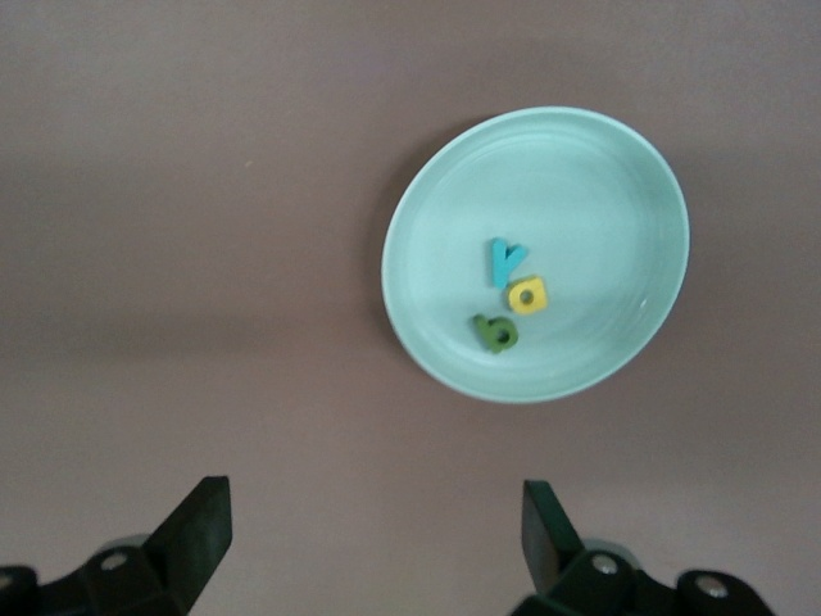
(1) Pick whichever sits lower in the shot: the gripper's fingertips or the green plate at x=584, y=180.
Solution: The gripper's fingertips.
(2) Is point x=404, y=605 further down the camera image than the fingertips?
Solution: Yes.
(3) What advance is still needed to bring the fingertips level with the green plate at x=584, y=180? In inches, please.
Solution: 6.5 inches.
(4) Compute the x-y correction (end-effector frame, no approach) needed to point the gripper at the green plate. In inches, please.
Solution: Right: 4.7 inches / up: 4.9 inches.
